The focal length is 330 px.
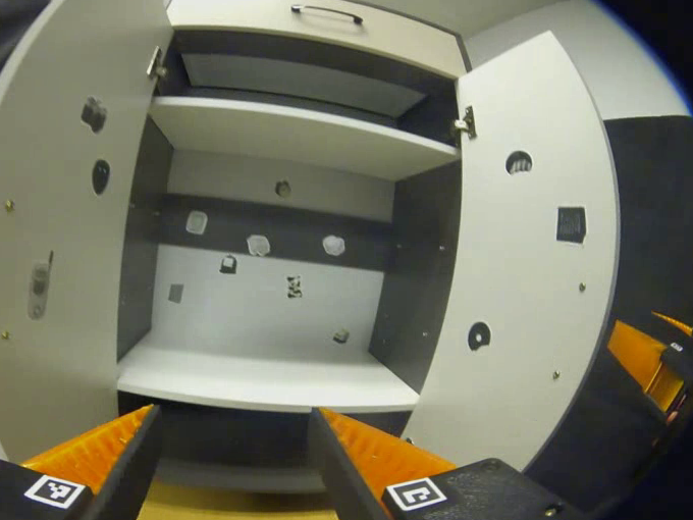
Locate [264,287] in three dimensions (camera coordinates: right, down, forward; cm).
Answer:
(-17.2, 6.5, 66.8)

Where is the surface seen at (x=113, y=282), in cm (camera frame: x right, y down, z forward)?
(-26.5, 3.0, 30.4)

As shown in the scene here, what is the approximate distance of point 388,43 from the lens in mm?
430

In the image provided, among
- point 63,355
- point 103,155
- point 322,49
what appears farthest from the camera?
point 322,49

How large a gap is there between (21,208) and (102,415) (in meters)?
0.309

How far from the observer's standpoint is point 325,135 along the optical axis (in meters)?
0.487

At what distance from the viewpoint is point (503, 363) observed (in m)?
0.332

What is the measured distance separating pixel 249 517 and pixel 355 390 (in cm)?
34.5

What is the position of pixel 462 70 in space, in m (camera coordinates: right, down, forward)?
(0.247, -0.379, 0.479)

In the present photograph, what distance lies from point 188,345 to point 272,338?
0.623 ft

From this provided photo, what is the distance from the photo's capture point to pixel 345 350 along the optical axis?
0.708 metres

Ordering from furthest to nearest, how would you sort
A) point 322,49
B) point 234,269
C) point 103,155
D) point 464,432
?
point 234,269 > point 322,49 > point 464,432 > point 103,155

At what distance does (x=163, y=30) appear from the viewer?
293mm

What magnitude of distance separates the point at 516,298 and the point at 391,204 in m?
0.454

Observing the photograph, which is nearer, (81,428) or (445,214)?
(81,428)

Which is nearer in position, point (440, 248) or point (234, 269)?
point (440, 248)

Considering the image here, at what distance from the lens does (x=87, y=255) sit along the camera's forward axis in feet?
0.750

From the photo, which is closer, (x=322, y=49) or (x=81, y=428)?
(x=81, y=428)

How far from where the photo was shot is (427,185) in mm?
602

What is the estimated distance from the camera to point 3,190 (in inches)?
4.04

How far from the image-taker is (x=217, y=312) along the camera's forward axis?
2.101ft

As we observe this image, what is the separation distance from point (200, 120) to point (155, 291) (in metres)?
0.414

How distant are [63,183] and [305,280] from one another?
55.0 cm
